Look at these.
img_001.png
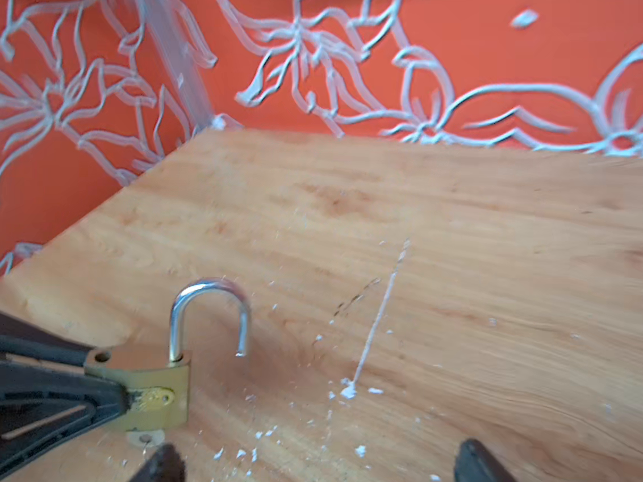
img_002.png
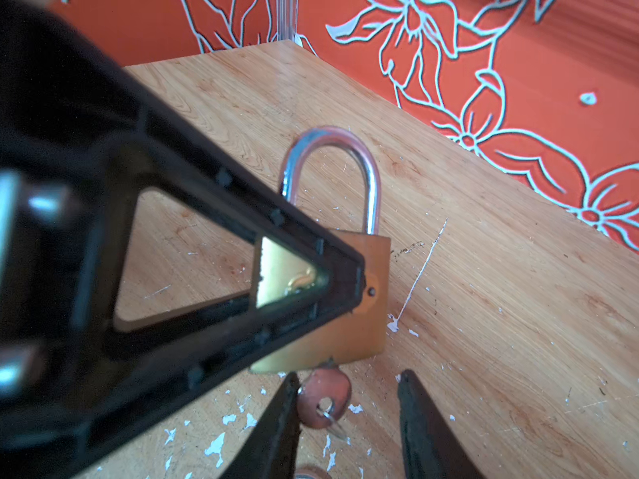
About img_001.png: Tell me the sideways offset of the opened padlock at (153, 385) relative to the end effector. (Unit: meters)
left 0.081
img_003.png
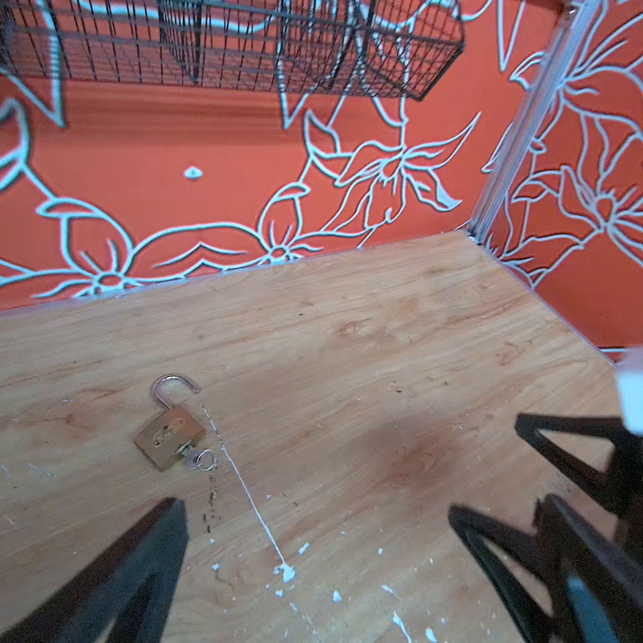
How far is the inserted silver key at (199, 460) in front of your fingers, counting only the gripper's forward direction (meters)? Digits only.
0.188
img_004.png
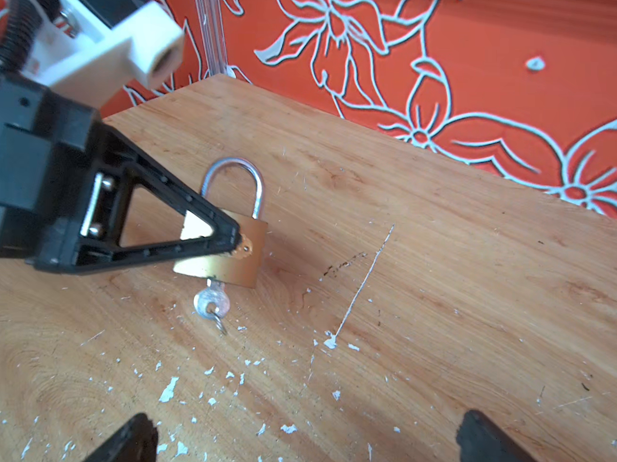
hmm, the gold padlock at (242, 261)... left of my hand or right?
left
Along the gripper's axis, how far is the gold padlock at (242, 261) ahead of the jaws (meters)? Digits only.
0.103
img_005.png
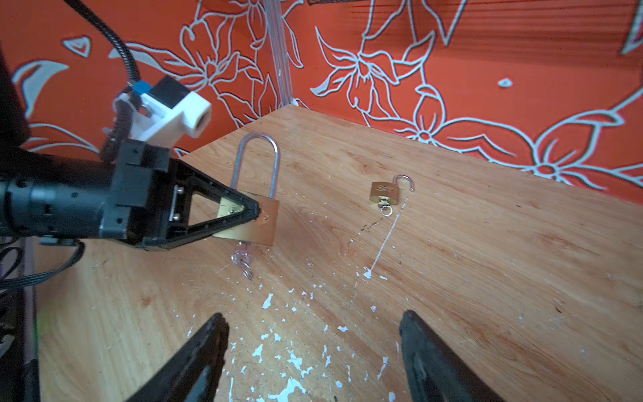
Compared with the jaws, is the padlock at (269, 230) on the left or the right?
left
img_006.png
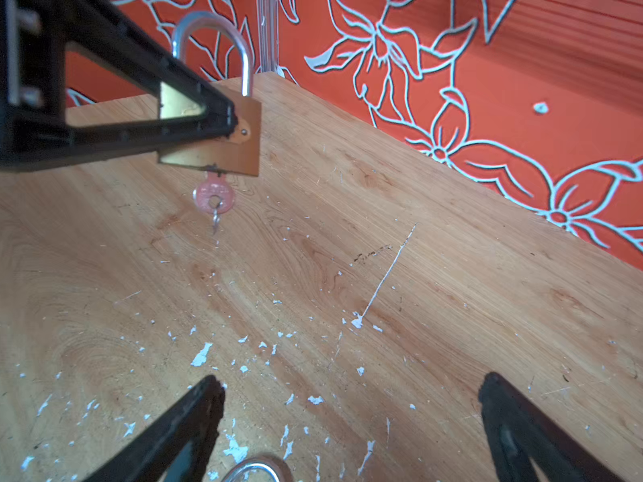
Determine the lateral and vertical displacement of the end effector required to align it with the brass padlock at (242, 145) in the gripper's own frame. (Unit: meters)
left 0.056, up 0.061
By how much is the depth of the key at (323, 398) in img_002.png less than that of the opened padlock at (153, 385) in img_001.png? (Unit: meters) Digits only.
0.106
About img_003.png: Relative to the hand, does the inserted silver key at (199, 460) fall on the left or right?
left
